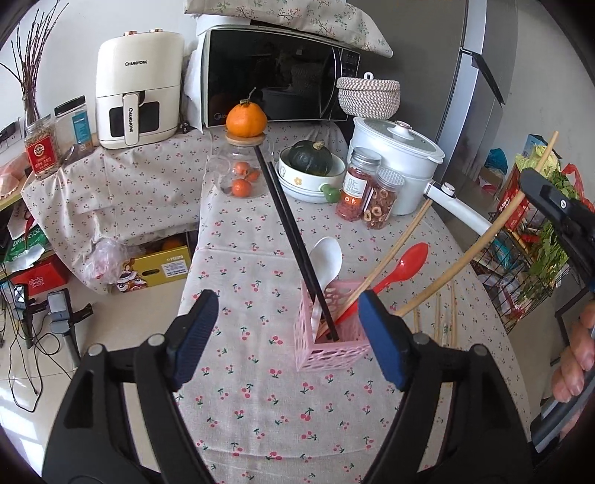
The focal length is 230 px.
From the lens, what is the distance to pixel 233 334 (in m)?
0.269

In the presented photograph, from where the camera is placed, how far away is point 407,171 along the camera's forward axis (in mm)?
410

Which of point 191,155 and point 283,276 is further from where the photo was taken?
point 191,155

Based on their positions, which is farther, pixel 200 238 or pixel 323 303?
pixel 200 238

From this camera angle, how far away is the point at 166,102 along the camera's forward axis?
0.426m

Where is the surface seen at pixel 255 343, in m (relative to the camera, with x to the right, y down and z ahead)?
(-0.041, 0.138, 0.265)

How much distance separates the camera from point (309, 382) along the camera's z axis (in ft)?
0.761

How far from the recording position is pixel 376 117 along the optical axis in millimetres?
476

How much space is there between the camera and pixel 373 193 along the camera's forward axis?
42.3cm

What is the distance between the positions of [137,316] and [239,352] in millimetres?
487

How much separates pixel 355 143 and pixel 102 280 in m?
0.696

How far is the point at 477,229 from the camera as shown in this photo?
383 millimetres

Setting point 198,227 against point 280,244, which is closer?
point 280,244

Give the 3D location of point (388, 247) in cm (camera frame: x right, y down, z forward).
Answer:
(20.3, 2.7, 42.7)

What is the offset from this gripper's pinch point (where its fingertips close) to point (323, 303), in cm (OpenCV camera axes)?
(3.6, 3.2, 8.4)

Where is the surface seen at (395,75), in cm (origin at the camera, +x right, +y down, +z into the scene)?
(37.8, -55.8, 59.4)

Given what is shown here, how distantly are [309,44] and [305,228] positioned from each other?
0.469 m

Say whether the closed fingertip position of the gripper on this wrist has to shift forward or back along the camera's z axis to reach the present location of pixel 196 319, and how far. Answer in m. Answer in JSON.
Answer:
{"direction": "back", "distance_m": 0.046}

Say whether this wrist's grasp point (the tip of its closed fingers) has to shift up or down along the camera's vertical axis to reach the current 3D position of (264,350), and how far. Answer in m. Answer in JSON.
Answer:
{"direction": "down", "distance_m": 0.110}

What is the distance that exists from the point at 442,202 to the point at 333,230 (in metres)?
0.272

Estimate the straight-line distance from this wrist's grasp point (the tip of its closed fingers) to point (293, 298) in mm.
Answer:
200

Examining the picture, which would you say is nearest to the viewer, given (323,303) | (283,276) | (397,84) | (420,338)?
(420,338)

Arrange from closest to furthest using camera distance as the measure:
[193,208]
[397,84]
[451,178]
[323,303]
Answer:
[323,303] < [397,84] < [193,208] < [451,178]

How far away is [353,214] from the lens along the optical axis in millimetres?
461

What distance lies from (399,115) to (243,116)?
1.906 feet

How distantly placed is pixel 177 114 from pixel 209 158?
0.154m

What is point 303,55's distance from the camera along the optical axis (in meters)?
0.449
